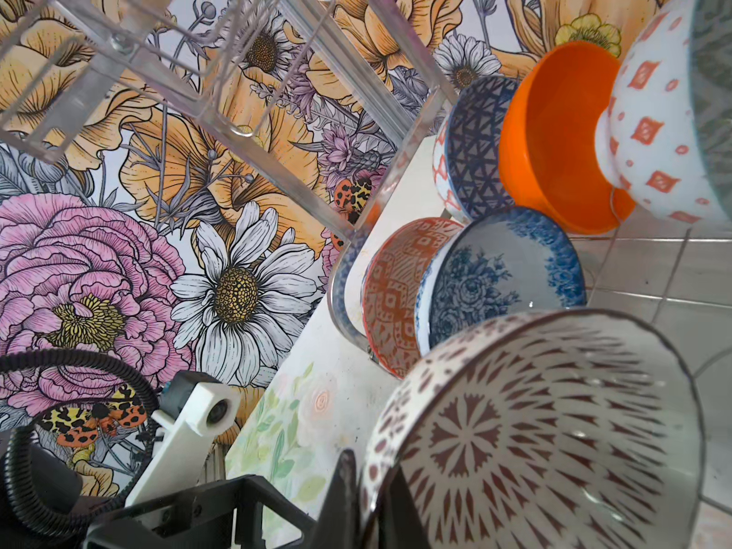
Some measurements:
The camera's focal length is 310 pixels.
Question: Which is nearer to us in this shot, the point at 394,420 or the point at 503,112?
a: the point at 503,112 b: the point at 394,420
Answer: b

Question: Depth estimate for the point at 58,32, please.
a: 0.427 m b: 0.645 m c: 1.473 m d: 0.975 m
Answer: a

Question: Between the point at 350,510 and the point at 163,516, which is nearer the lens?
a: the point at 350,510 b: the point at 163,516
Answer: a

Question: i need the depth for the point at 148,244
a: 0.513 m b: 0.270 m
Answer: a

Question: How far is the point at 6,347 from where the picture was taken?
a: 0.979 m b: 2.088 m c: 0.459 m
Answer: c

Question: I need the actual distance from the point at 503,112 to the point at 350,510, not the on-screen one.
a: 1.492 m b: 0.268 m c: 0.475 m d: 0.842 m
Answer: b

